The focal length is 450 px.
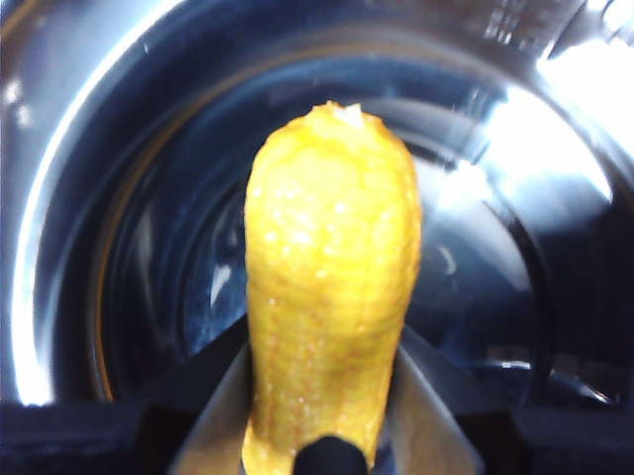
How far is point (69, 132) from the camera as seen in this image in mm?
130

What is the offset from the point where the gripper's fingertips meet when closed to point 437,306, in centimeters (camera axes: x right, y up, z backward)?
(4.2, 0.0, -3.2)

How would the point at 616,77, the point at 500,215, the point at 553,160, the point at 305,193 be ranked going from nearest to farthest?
the point at 305,193 → the point at 616,77 → the point at 553,160 → the point at 500,215

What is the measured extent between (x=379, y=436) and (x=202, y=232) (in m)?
0.10

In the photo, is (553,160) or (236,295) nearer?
(553,160)

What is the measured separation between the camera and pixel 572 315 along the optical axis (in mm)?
147

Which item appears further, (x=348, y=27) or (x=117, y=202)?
(x=117, y=202)

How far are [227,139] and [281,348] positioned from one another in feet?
0.30

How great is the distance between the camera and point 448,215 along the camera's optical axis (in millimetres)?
163

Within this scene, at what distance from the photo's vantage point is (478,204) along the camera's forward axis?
16.0cm

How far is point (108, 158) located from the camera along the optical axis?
142 millimetres

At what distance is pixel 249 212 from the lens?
3.34 inches

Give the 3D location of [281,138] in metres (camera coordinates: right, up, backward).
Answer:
(-0.008, 0.019, -0.086)

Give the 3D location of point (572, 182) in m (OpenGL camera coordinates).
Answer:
(0.075, 0.016, -0.136)

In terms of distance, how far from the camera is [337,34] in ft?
0.43

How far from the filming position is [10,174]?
0.13 meters

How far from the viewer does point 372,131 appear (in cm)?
8.6

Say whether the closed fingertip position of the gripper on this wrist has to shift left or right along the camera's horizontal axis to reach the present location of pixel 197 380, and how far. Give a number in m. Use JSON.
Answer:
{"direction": "left", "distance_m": 0.025}

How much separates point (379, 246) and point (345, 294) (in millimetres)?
11

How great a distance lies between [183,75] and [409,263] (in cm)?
9.3

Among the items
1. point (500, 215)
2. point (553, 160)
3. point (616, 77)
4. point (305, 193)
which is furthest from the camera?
point (500, 215)

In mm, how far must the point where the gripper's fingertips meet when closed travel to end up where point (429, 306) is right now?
51

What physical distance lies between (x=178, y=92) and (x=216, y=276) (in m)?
0.07

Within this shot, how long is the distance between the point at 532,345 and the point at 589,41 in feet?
0.32

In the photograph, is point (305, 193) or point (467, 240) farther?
point (467, 240)

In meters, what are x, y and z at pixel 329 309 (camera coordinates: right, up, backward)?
(0.001, -0.014, -0.083)

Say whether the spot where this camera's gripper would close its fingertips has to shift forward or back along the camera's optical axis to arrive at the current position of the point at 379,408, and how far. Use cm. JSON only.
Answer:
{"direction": "back", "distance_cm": 3.5}
